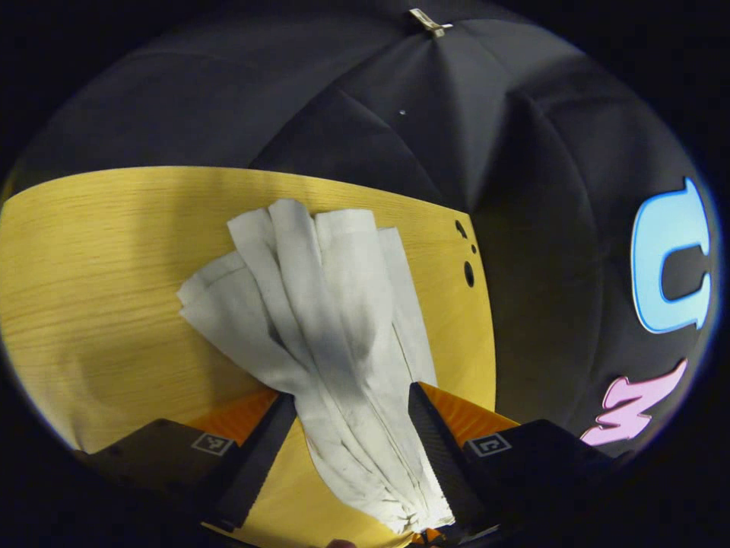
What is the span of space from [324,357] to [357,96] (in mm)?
522

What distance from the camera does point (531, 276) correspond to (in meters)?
0.427

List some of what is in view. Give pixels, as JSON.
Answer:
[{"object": "counter", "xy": [97, 289]}]

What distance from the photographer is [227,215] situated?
129 mm

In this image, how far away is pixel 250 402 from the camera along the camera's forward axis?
0.341ft

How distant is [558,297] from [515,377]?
0.247 m

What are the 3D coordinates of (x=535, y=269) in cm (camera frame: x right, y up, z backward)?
(35.5, 1.2, -41.6)

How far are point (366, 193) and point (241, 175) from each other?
0.441 ft

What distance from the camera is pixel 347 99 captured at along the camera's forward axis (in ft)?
1.220

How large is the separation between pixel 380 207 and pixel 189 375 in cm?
24.1

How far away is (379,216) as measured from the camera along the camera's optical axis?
0.249m

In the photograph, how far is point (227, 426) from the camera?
0.235 ft

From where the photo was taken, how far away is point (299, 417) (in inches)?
5.08

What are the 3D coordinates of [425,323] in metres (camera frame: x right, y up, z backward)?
(0.074, -0.068, -0.286)

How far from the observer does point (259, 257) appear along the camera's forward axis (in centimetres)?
13.2

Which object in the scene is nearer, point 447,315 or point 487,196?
point 447,315

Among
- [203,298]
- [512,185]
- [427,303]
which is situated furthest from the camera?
[512,185]

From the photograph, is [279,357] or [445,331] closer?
[279,357]
